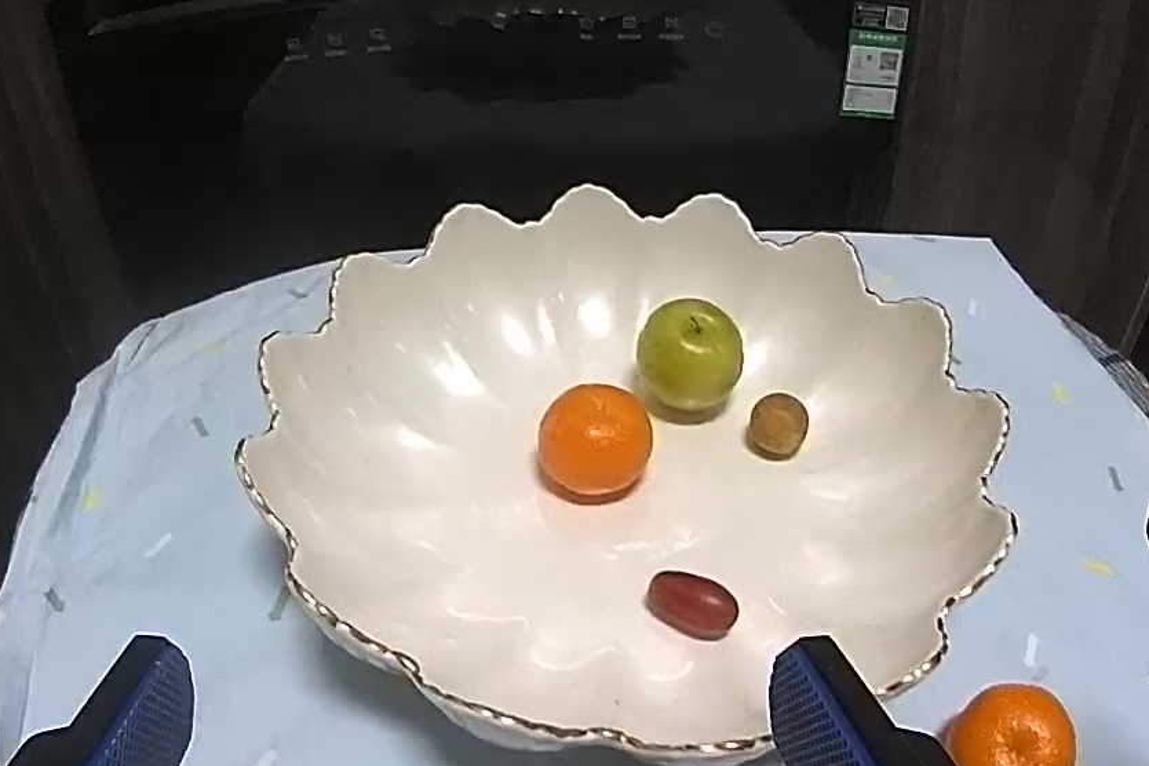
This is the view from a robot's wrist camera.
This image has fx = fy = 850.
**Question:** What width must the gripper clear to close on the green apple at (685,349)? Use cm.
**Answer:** 4.6

